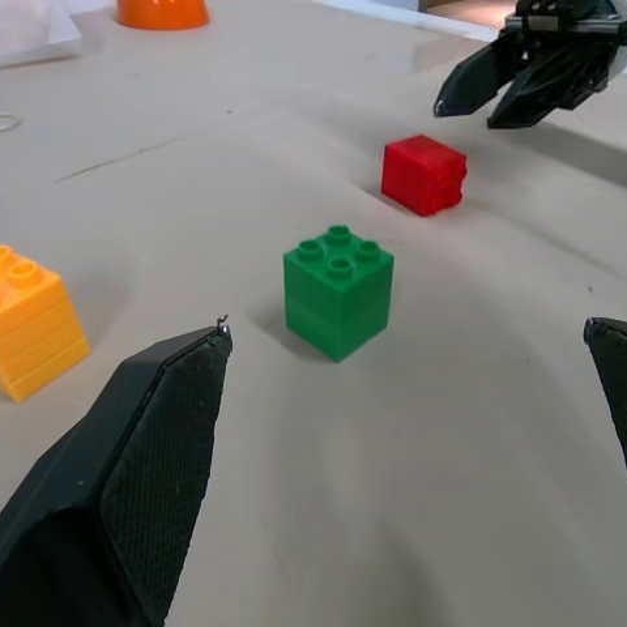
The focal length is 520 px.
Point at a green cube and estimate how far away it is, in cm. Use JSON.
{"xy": [340, 273], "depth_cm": 18.4}
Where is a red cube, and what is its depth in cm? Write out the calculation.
Position in the image: (423, 173)
Endpoints: (383, 170), (463, 179)
Size in the image = √((463 - 383)² + (179 - 170)²) = 81 px
Physical size ≈ 4.6 cm
Depth = focal length · physical size / size in the image = 520 · 4.6 / 81 = 29.5 cm
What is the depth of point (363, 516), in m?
0.154
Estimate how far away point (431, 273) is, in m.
0.253
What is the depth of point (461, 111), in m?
0.293
